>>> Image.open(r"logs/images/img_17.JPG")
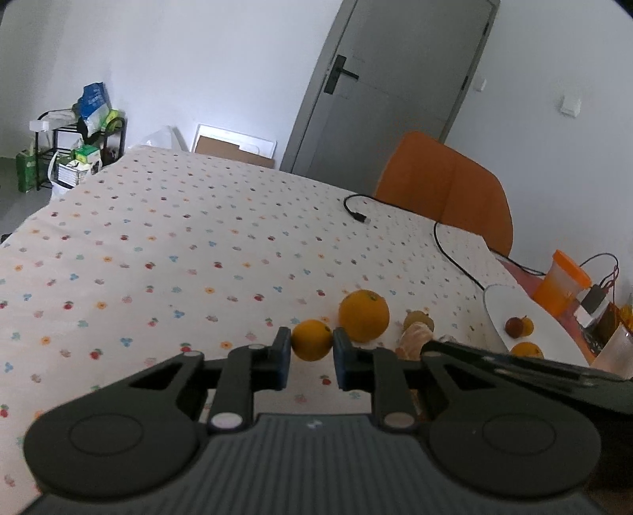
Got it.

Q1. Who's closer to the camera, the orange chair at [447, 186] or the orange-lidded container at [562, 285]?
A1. orange-lidded container

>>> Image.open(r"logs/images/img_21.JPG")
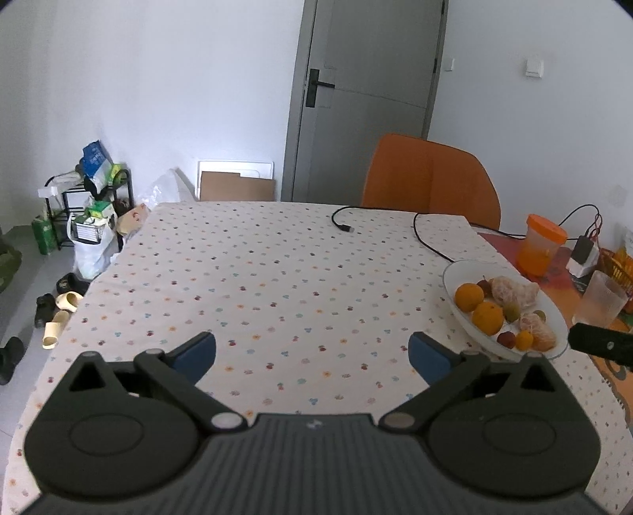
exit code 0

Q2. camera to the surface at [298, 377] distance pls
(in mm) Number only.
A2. 256

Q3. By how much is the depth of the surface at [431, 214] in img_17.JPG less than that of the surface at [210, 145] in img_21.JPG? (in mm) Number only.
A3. 829

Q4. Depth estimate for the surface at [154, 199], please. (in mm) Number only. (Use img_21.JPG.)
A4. 1458

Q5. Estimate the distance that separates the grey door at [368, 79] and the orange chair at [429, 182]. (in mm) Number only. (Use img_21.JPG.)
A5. 1060

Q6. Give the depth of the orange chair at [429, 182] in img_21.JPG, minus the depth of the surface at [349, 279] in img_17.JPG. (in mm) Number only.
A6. 549

